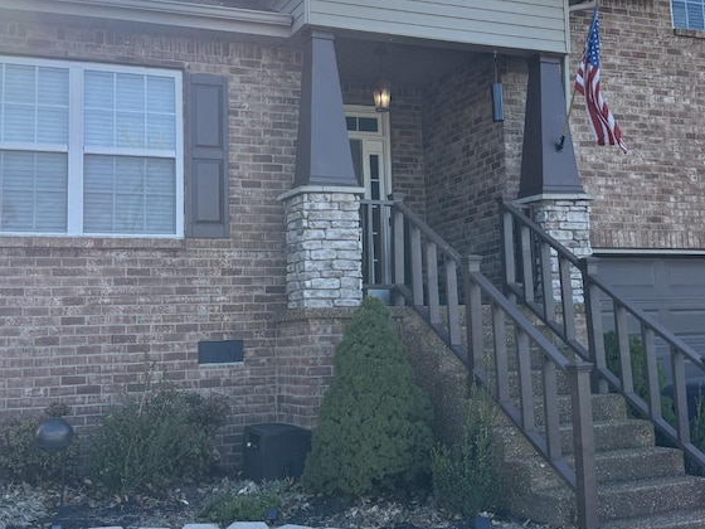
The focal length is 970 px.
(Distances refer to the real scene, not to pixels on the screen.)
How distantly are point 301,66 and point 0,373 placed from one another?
3.91 m

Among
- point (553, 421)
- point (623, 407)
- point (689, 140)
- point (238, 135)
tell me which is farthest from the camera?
point (689, 140)

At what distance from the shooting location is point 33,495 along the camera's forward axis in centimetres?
733

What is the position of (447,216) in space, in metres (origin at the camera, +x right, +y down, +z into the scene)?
(1.10, -0.57, 11.18)

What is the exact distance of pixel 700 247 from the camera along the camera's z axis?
36.4 feet

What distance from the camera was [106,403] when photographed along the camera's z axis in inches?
330

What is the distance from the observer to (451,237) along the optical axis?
11.1 metres

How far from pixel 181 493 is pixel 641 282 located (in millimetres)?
5961

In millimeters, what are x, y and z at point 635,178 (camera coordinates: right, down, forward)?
(3203, -979, 10856)

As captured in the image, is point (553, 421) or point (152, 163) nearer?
point (553, 421)

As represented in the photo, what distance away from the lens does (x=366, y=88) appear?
442 inches

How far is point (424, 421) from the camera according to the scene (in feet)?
24.2

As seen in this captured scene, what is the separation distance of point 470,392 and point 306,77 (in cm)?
337

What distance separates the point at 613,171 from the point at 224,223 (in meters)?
4.55

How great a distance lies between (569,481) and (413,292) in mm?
2507

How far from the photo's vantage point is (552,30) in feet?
31.9

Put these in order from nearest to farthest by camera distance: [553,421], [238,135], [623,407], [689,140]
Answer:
1. [553,421]
2. [623,407]
3. [238,135]
4. [689,140]

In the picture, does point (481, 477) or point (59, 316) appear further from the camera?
point (59, 316)

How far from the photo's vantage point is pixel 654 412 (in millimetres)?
7439

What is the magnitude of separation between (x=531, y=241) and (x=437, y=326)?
2.08m

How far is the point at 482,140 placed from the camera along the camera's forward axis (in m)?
10.5

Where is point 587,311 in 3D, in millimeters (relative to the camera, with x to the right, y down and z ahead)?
(1965, 392, 8080)

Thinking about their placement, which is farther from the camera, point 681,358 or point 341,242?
point 341,242
